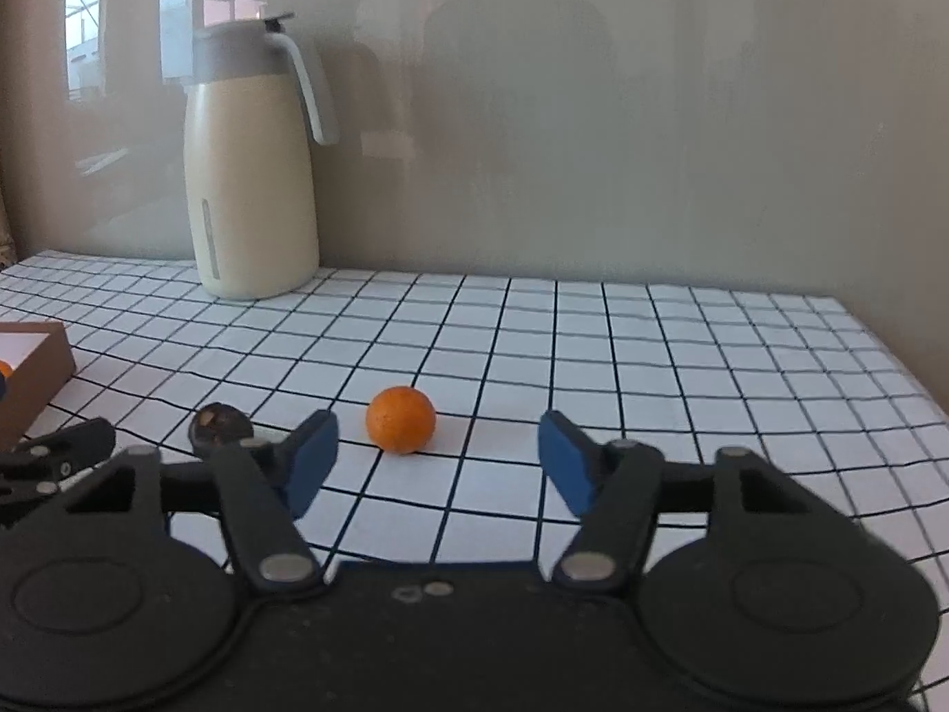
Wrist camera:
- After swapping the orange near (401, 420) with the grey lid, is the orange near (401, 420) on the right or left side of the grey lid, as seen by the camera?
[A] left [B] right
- A
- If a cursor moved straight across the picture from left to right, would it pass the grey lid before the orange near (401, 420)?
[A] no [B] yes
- B
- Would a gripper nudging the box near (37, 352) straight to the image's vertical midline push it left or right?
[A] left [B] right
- B
